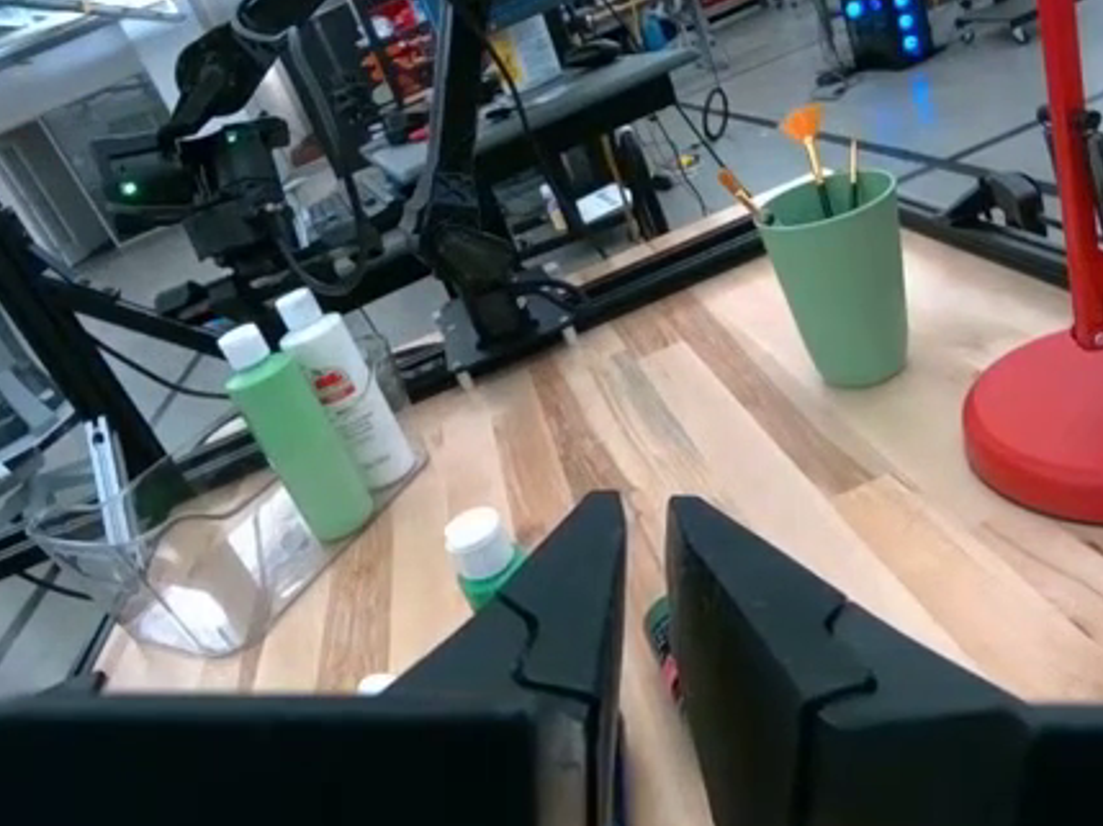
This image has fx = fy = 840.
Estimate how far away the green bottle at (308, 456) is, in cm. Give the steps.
Physical span ≈ 16.7 cm
Edges: (235, 331), (352, 531)
Span in the image = √((352 - 235)² + (531 - 331)²) = 232 px
Depth = focal length · physical span / span in the image = 840 · 16.7 / 232 = 60.5 cm
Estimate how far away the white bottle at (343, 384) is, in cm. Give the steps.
Physical span ≈ 16.4 cm
Edges: (287, 297), (403, 476)
Span in the image = √((403 - 287)² + (476 - 297)²) = 213 px
Depth = focal length · physical span / span in the image = 840 · 16.4 / 213 = 64.7 cm
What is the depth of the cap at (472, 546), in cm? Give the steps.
Physical span ≈ 2.8 cm
Edges: (450, 558), (505, 530)
Span in the image = √((505 - 450)² + (558 - 530)²) = 62 px
Depth = focal length · physical span / span in the image = 840 · 2.8 / 62 = 37.9 cm
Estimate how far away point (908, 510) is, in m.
0.433
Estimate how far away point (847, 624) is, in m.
0.069
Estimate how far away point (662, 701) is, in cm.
38.3
